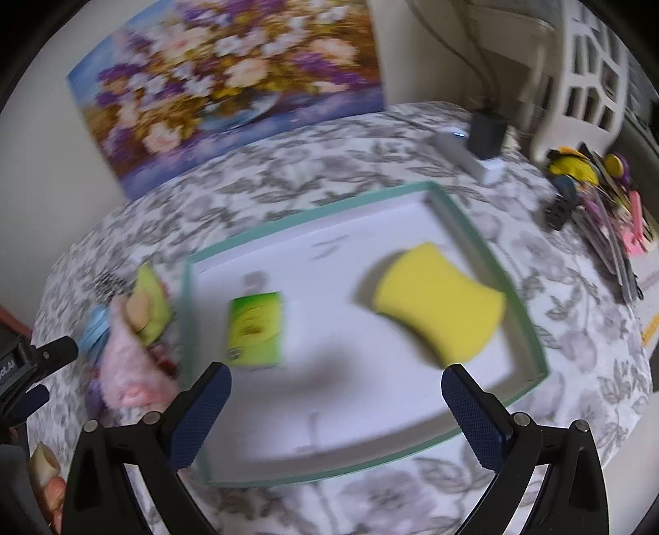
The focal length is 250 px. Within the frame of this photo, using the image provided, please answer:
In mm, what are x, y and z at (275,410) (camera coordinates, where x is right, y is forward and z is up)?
(-49, 191, -101)

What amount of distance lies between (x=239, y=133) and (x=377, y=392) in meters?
0.487

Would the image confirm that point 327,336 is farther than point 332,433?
Yes

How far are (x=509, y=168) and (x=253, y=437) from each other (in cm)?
48.5

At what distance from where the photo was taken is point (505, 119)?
21.3 centimetres

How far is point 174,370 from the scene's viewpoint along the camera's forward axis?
0.221 metres

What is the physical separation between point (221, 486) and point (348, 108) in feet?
1.937

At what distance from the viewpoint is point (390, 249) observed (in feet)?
0.817

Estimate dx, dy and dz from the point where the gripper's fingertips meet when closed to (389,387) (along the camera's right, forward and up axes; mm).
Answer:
(44, 59, -41)

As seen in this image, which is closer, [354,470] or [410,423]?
[354,470]

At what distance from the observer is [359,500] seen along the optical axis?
14.7cm

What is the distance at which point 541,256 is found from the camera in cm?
22.1

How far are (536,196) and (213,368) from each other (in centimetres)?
42.4

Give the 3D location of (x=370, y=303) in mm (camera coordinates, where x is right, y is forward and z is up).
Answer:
(32, 224, -12)

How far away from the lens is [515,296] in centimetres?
17.8

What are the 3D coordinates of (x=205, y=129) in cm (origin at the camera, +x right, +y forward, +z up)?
(-24.5, 36.7, 30.8)

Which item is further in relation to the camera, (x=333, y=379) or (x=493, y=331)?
(x=333, y=379)

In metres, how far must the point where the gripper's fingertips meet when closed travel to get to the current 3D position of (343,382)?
0.077

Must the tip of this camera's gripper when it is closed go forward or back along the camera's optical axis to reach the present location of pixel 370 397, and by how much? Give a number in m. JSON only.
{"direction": "forward", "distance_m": 0.058}

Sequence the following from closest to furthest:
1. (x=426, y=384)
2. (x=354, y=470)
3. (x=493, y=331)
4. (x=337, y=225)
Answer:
(x=354, y=470) < (x=493, y=331) < (x=426, y=384) < (x=337, y=225)

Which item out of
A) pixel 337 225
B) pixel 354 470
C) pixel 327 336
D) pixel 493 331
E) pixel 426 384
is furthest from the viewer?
pixel 337 225

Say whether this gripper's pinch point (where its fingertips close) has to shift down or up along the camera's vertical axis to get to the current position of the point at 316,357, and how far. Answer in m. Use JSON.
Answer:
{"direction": "down", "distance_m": 0.021}

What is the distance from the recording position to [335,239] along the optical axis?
26.5cm

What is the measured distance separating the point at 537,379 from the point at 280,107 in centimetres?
54.3

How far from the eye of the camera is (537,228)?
23.9 cm

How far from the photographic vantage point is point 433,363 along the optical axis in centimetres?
19.1

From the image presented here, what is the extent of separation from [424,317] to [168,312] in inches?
10.44
